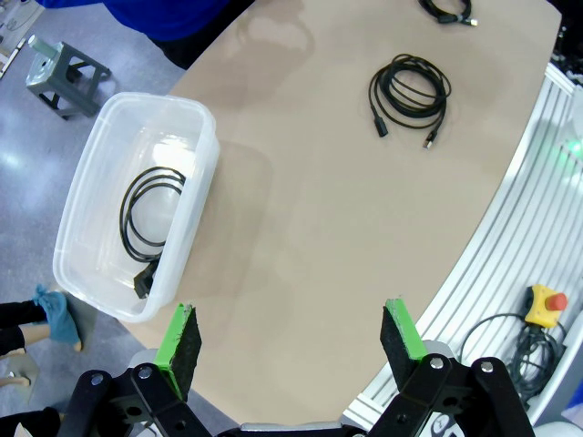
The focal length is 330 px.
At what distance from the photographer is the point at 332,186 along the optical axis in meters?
0.523

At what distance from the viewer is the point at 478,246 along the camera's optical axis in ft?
2.035

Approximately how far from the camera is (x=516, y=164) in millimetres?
627

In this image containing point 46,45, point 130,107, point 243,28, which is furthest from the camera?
point 46,45

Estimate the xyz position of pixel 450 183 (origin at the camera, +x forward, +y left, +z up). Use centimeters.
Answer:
(50.2, -26.5, 6.8)

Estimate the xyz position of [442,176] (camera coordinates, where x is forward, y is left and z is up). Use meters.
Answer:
(0.505, -0.251, 0.080)

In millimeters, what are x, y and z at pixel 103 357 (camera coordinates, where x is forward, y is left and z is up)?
(1451, 989, -703)

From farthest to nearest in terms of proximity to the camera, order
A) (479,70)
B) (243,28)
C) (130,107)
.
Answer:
(243,28), (479,70), (130,107)

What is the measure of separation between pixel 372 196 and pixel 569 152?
2.004ft

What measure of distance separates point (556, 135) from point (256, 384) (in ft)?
2.915

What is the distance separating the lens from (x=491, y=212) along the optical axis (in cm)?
62.1

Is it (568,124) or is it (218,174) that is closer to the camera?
(218,174)

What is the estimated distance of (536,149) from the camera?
62.7 cm

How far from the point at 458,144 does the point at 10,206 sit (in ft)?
8.081

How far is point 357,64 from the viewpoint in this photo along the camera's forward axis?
54.7cm

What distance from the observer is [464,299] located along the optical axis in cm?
60.8

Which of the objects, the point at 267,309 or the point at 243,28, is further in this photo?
the point at 243,28

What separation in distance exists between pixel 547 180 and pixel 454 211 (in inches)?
14.73

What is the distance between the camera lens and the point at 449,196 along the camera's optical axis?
500mm

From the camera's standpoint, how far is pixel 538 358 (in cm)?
56.5

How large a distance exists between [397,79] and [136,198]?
50.6 cm

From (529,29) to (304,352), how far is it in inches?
33.19

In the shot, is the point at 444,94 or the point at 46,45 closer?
the point at 444,94
